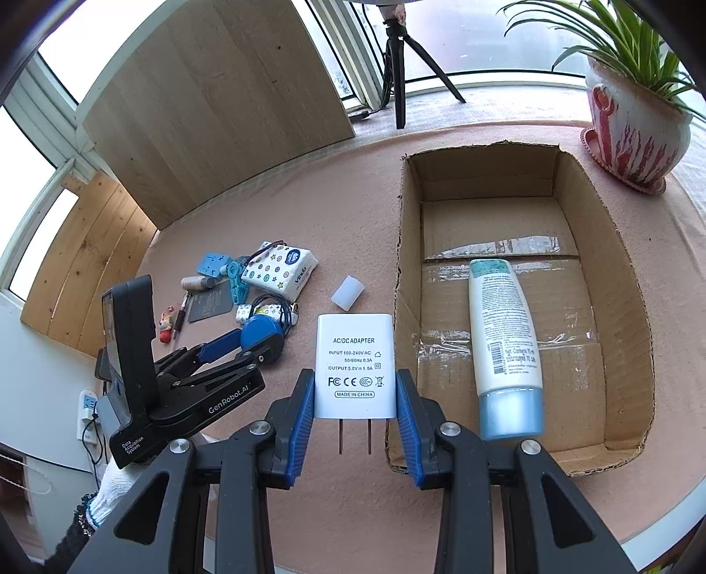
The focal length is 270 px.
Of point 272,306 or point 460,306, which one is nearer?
point 460,306

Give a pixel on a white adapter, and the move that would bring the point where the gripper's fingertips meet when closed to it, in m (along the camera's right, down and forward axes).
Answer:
(354, 366), offset (-0.001, -0.013, -0.021)

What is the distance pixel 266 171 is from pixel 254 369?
418 mm

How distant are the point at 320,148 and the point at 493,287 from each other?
0.394 meters

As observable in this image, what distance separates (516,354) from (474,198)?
0.177 m

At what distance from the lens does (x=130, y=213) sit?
0.520 metres

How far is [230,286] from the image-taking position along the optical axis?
335 mm

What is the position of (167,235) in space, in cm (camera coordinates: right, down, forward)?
(-44.9, -17.2, 53.0)

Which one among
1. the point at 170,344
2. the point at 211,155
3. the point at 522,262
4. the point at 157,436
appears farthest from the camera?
the point at 211,155

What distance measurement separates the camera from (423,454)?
67mm

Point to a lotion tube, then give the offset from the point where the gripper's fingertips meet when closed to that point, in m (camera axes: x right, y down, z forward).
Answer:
(505, 345), offset (0.096, -0.012, 0.025)

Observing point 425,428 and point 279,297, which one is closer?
point 425,428

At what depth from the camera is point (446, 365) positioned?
0.195 meters

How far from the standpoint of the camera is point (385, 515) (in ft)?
0.534

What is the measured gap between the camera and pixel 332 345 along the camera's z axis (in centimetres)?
11.2

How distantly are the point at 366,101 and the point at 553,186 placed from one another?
15.90 inches

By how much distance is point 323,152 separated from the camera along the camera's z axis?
41.2 cm

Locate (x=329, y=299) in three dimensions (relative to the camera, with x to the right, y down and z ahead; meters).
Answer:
(-0.024, -0.007, 0.266)

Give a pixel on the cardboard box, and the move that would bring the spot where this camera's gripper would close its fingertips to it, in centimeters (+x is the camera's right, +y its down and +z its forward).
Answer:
(403,283), offset (3.1, -5.2, 5.0)

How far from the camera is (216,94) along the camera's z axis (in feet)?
1.048

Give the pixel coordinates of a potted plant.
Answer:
(631, 128)
